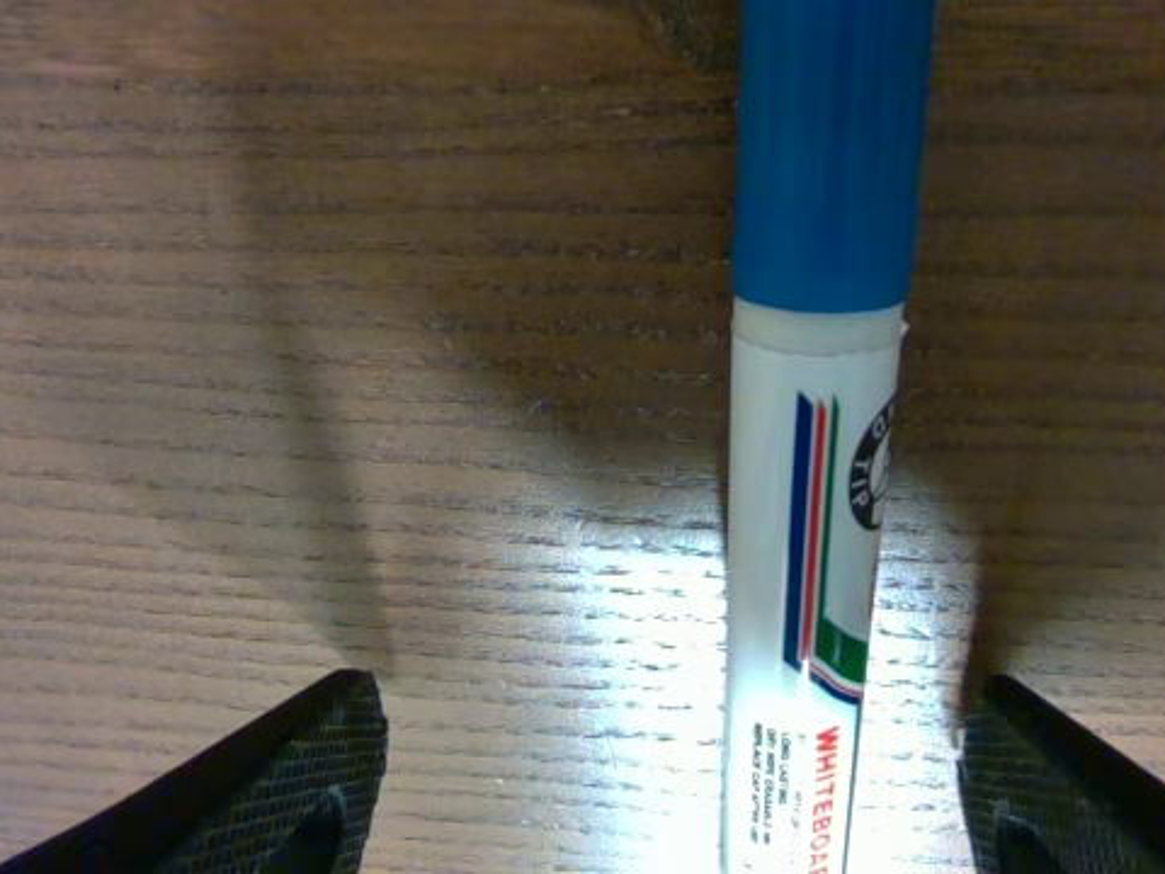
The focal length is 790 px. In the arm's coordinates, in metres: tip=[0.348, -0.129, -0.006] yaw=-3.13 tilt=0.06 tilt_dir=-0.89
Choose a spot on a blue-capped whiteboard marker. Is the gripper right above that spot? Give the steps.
Blue-capped whiteboard marker: at (838, 52)
Where the gripper would land: (656, 699)
Offset right in the picture: about 0.013 m
Offset up in the picture: about 0.072 m
Picture right, in the arm's axes = (cos(yaw), sin(yaw)) = (cos(-3.13), sin(-3.13)) = (-1.000, -0.012)
Picture up, in the arm's axes = (-sin(yaw), cos(yaw)) = (0.012, -1.000)
Move = offset right * picture right + offset up * picture up = 0.013 * (-1.000, -0.012) + 0.072 * (0.012, -1.000) = (-0.012, -0.072) m
New position = tip + move = (0.348, -0.129) + (-0.012, -0.072) = (0.336, -0.201) m
Length of the move = sqrt((-0.012)^2 + (-0.072)^2) = 0.073 m
Lined up (within 0.02 m)? 0.073 >= 0.02, so no
